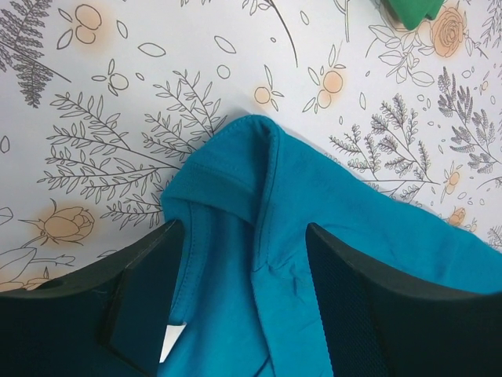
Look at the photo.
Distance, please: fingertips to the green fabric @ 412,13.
approx 5.5 inches
